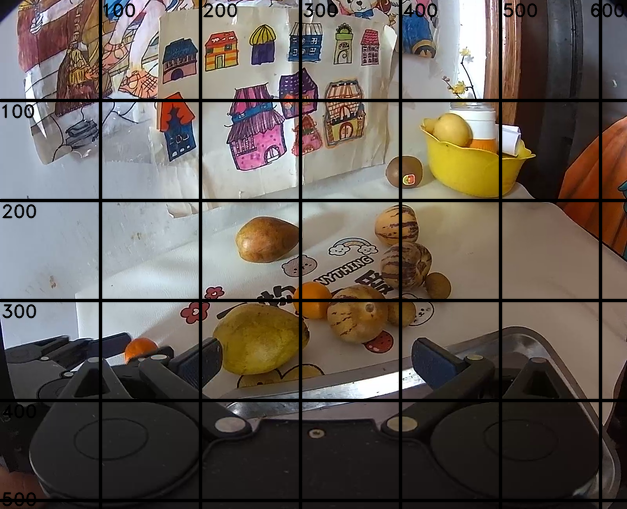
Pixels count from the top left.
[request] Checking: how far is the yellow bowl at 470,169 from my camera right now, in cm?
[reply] approximately 39.5 centimetres
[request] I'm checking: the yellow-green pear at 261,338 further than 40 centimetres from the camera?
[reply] no
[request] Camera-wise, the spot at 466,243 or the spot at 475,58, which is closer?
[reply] the spot at 466,243
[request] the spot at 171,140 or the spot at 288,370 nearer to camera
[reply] the spot at 288,370
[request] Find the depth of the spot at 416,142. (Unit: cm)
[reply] approximately 51.1 centimetres
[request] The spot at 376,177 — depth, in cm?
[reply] approximately 50.0 centimetres
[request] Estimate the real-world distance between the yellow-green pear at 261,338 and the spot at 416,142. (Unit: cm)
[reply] approximately 49.0 centimetres
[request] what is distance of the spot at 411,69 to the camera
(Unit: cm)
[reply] approximately 41.3 centimetres
